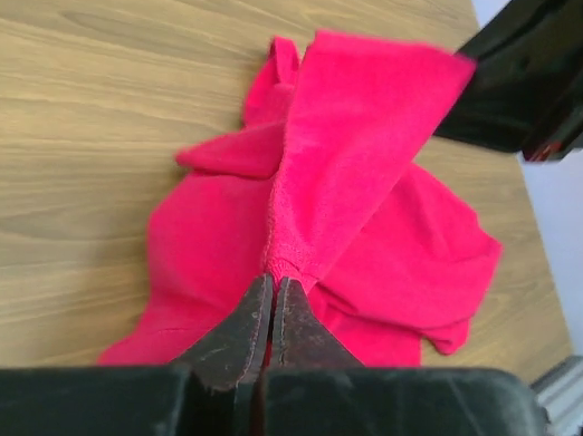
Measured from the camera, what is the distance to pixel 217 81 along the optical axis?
0.374m

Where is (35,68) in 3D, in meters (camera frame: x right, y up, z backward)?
(-0.164, 0.095, -0.283)

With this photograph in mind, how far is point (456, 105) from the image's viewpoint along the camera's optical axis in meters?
0.230

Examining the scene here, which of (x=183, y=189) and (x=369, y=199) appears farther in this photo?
(x=183, y=189)

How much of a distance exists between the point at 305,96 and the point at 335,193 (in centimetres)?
5.8

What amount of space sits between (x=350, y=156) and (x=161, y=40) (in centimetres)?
23.4

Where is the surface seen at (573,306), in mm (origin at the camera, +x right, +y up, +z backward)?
(475, -148, -718)

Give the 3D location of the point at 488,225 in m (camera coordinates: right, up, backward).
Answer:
(0.276, -0.011, -0.606)

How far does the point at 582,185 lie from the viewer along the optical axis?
701 millimetres

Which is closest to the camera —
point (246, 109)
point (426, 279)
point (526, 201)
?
point (246, 109)

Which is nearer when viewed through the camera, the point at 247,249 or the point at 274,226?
the point at 274,226

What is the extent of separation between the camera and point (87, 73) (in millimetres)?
304

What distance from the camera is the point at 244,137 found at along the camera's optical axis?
0.993 ft

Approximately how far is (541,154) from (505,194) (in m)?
0.474

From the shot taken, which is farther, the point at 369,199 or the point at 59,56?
the point at 59,56

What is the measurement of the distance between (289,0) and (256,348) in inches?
18.04

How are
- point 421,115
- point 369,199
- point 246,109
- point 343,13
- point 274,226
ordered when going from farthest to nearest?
point 343,13 → point 246,109 → point 421,115 → point 369,199 → point 274,226

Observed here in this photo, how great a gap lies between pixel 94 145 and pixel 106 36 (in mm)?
88

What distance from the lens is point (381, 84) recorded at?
21.5 centimetres

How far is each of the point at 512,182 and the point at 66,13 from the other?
2.132 feet

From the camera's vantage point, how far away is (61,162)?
276 millimetres

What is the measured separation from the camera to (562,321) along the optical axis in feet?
2.234

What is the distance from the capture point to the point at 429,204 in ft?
1.595
